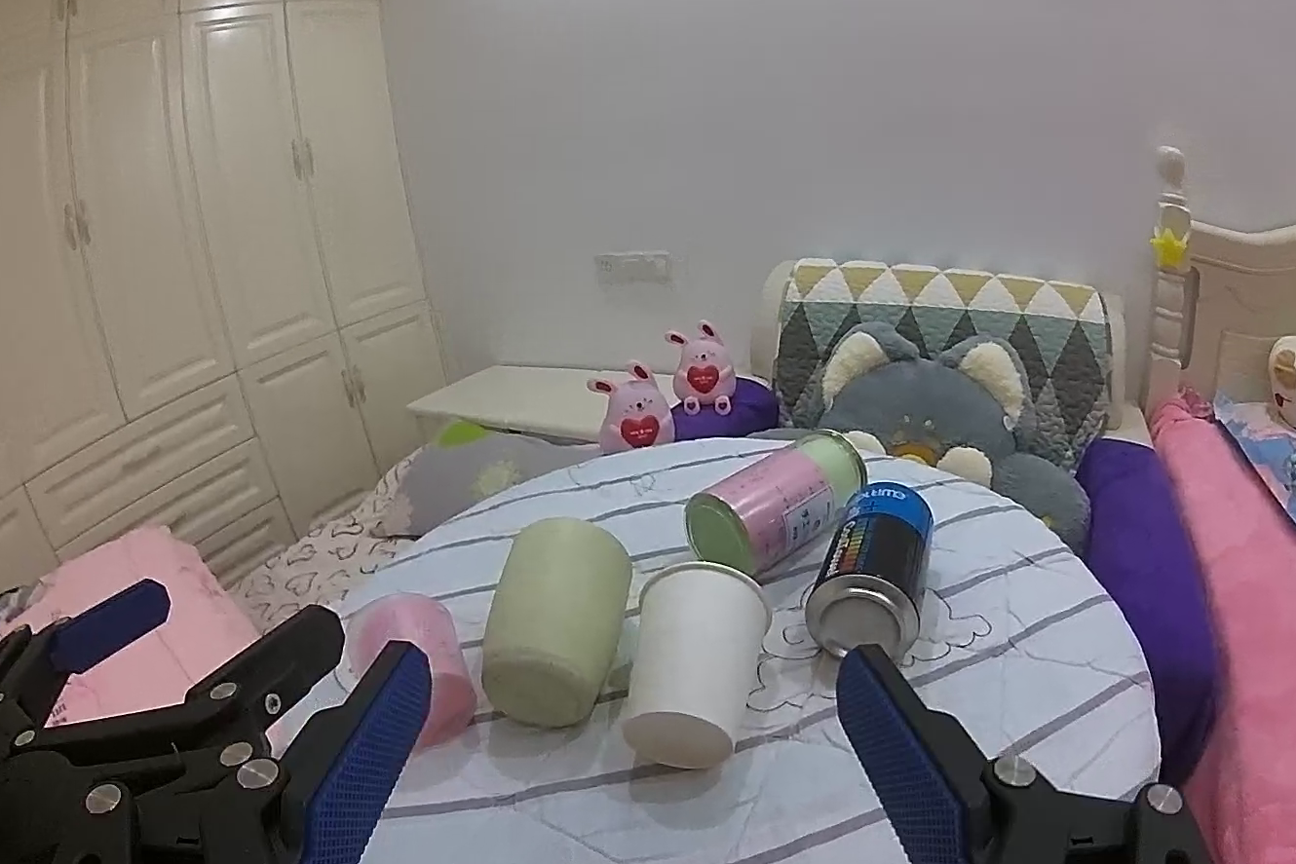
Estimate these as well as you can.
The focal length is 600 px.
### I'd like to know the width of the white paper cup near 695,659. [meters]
Just about 0.058 m.

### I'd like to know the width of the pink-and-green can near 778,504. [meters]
Just about 0.065 m.

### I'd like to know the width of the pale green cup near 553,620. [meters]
Just about 0.071 m.

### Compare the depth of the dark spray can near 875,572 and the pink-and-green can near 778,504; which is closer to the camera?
That's the dark spray can.

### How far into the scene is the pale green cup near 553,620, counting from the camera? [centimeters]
Roughly 29.5 cm.

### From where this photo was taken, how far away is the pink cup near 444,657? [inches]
11.7 in, roughly.

